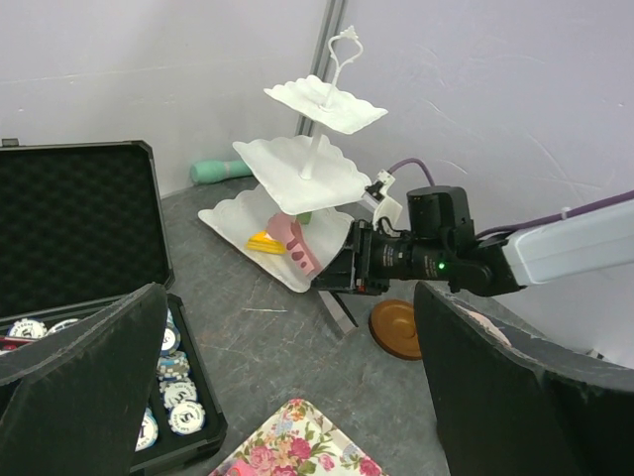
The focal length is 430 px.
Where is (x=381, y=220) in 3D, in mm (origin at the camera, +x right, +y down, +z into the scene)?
(91, -25, 616)

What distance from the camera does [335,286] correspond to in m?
0.615

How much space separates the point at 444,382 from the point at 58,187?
560 mm

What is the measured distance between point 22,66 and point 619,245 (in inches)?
27.72

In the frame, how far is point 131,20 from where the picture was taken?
1.952 ft

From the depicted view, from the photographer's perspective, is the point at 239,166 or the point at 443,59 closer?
the point at 443,59

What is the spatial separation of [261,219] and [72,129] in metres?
0.334

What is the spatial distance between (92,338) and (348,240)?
1.764 feet

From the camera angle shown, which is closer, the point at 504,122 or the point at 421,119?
the point at 504,122

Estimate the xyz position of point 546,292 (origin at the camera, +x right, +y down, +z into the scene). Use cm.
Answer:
(41.2, 9.7, 79.0)

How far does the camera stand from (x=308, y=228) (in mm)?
790

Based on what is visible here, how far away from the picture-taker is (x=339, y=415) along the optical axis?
21.71 inches

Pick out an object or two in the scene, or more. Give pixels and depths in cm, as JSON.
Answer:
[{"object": "yellow cake", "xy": [264, 242], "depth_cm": 71.9}]

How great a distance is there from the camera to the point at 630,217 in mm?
388

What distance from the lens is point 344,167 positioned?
0.751 metres

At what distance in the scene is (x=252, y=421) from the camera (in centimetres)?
51.5

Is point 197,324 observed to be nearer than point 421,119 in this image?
Yes

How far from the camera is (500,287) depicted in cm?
48.6
